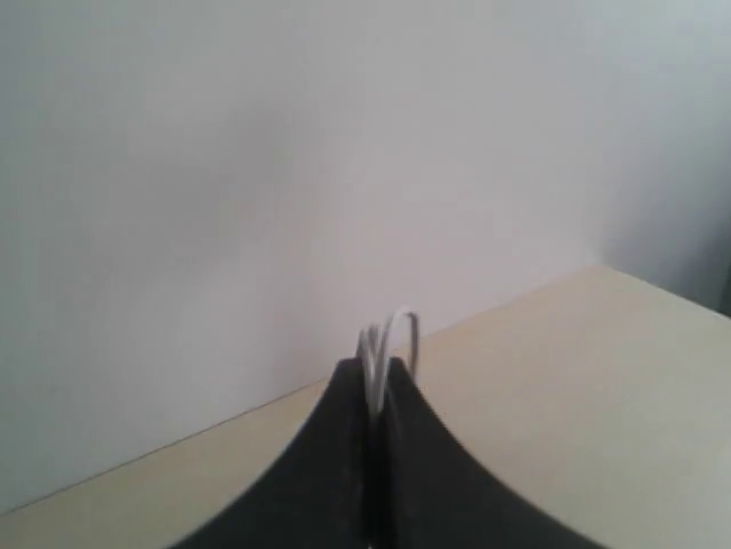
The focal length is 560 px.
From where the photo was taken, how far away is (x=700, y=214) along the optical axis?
1.173 m

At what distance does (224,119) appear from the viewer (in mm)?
526

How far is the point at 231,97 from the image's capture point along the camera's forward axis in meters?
0.521

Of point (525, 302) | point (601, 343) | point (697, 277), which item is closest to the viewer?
point (601, 343)

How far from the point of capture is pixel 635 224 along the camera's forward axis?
3.412 ft

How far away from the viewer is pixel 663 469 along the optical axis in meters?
0.614

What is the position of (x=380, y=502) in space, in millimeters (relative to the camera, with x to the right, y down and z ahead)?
(3, 43, 97)

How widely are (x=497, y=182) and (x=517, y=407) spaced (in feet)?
0.976

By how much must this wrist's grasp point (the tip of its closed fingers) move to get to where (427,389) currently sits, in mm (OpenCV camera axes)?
(83, 152, 618)

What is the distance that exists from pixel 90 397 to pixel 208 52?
14.00 inches

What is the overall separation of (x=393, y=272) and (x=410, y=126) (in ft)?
0.631

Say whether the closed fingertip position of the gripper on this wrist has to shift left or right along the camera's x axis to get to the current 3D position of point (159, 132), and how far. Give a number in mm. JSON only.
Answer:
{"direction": "left", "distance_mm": 182}

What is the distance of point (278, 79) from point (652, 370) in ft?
2.025

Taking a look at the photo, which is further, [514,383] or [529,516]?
[514,383]

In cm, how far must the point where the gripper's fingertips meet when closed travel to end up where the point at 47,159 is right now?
44.0

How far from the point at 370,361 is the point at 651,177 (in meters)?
1.036

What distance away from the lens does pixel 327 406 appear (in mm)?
93

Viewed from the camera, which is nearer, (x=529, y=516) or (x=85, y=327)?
(x=529, y=516)

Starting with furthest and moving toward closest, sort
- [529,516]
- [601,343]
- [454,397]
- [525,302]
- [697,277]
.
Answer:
[697,277]
[525,302]
[601,343]
[454,397]
[529,516]

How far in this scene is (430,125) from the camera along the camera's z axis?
665mm

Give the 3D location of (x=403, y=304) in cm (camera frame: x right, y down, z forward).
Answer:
(5.6, 7.6, 76.9)

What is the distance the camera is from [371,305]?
0.735 m

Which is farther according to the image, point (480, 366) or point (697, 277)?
point (697, 277)

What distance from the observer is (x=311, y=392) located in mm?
733

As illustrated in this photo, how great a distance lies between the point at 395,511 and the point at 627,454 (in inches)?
26.15

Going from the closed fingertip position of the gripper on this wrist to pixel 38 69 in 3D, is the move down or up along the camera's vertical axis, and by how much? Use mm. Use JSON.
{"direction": "up", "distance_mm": 168}

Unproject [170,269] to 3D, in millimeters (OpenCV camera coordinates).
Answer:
(-191, 20, 558)
